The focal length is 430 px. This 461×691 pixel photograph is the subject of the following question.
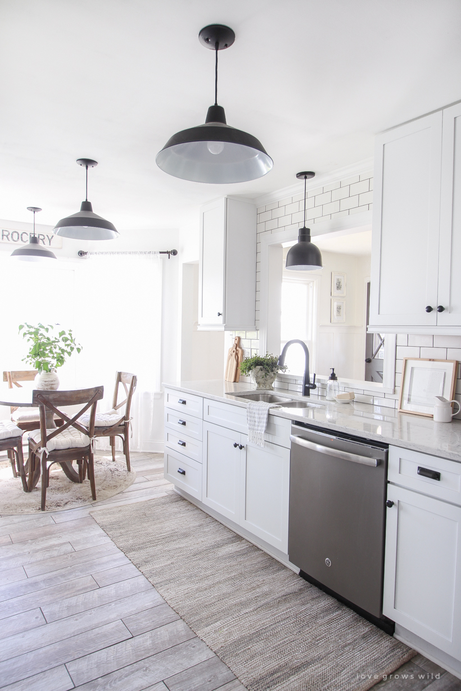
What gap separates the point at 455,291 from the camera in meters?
2.08

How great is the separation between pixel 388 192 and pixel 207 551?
2.42 meters

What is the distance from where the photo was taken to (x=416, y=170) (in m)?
2.24

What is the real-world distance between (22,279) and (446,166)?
4.55 metres

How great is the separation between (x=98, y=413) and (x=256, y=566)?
8.67 feet

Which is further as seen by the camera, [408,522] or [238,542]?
[238,542]

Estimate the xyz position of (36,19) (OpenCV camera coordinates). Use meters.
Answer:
(-0.74, -1.24, 1.63)

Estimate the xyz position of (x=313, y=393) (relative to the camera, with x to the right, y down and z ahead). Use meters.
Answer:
(0.63, 0.36, 3.25)

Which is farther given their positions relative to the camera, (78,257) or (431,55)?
(78,257)

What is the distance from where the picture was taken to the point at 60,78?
80.3 inches

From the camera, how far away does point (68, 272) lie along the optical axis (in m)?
5.31

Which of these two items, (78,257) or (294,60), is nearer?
(294,60)

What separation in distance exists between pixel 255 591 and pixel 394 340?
167cm

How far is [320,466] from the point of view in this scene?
222 cm

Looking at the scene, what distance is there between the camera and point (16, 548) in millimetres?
2760

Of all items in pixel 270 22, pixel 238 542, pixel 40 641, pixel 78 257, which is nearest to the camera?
pixel 270 22

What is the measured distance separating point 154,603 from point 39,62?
2.64 m

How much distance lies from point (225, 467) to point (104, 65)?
241 cm

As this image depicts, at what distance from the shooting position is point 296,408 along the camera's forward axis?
2.73 m

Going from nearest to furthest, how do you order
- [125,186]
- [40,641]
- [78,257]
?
[40,641] < [125,186] < [78,257]

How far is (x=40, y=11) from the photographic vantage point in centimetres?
159

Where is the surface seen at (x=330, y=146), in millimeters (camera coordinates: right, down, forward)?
(628, -1251, 2697)

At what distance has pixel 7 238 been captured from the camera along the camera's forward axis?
4.83 metres
